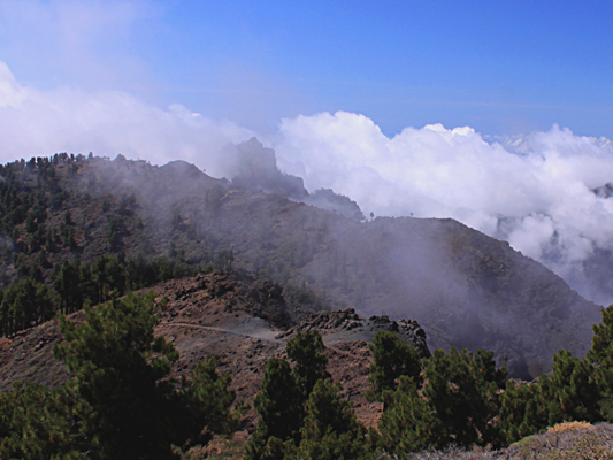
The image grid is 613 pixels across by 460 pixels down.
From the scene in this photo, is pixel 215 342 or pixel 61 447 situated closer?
pixel 61 447

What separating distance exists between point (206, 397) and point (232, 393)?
3.86 ft

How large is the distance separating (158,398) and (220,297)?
4764 centimetres

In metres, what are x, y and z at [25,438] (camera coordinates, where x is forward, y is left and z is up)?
(16.22, 7.25, -5.55)

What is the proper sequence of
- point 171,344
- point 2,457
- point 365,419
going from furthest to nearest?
1. point 365,419
2. point 2,457
3. point 171,344

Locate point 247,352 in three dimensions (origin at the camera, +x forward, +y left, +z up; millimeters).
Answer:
(47245, 4570, -10177)

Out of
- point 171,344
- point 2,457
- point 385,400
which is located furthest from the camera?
point 385,400

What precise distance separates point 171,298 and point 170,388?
52.0 metres

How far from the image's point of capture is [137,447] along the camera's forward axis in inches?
635

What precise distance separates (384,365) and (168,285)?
48193 mm

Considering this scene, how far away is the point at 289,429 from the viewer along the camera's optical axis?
2322cm

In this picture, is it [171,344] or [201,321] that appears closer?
[171,344]

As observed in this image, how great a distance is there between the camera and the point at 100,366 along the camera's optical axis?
619 inches

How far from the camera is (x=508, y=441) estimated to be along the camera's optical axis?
16.0 meters

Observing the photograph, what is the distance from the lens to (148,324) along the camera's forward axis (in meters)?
16.4

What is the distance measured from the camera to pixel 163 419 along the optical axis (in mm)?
16073

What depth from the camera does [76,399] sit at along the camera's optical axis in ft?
52.6

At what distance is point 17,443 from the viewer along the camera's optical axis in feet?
55.2

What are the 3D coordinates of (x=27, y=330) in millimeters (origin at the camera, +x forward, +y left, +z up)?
(76592, 34120, -12643)

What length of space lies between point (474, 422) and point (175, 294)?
55.0 meters

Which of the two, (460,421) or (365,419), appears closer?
(460,421)

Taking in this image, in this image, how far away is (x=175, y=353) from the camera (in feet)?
53.5

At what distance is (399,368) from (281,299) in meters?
46.5
